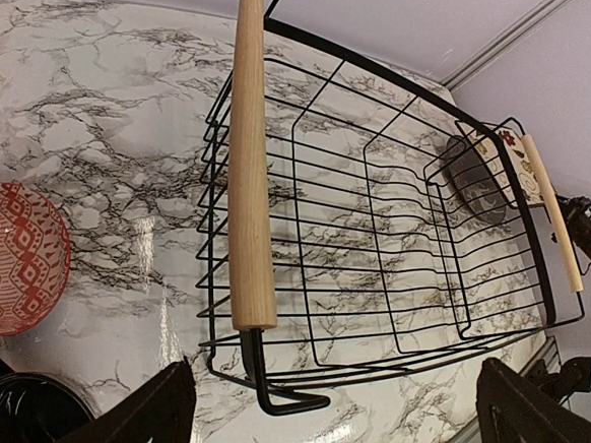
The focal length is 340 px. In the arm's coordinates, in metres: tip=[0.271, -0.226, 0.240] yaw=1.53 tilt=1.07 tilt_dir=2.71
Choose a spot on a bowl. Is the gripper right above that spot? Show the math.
Bowl: at (35, 239)
Where the gripper would land: (187, 374)
Error right in the image: about -0.159 m
Error up in the image: about 0.085 m
Image right, in the arm's axes = (cos(yaw), sin(yaw)) = (cos(1.53), sin(1.53)) = (0.041, 0.999)
Image up, in the arm's axes = (-sin(yaw), cos(yaw)) = (-0.999, 0.041)
Move = error right * image right + error up * image up = -0.159 * (0.041, 0.999) + 0.085 * (-0.999, 0.041) = (-0.091, -0.155) m
Target = tip + move = (0.271, -0.226) + (-0.091, -0.155) = (0.180, -0.381) m
Distance to move = sqrt((-0.091)^2 + (-0.155)^2) = 0.180 m
Lined up (within 0.02 m)? 0.180 >= 0.02, so no
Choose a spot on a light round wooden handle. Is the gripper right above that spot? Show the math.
Light round wooden handle: at (254, 305)
Where the gripper would land: (187, 374)
Error right in the image: about -0.014 m (measured parallel to the ground, though from here the point appears right of the landing spot)
Error up in the image: about 0.029 m
Image right, in the arm's axes = (cos(yaw), sin(yaw)) = (cos(1.53), sin(1.53)) = (0.041, 0.999)
Image up, in the arm's axes = (-sin(yaw), cos(yaw)) = (-0.999, 0.041)
Move = error right * image right + error up * image up = -0.014 * (0.041, 0.999) + 0.029 * (-0.999, 0.041) = (-0.030, -0.013) m
Target = tip + move = (0.271, -0.226) + (-0.030, -0.013) = (0.241, -0.239) m
Distance to move = sqrt((-0.030)^2 + (-0.013)^2) = 0.033 m
Lined up (within 0.02 m)? 0.033 >= 0.02, so no
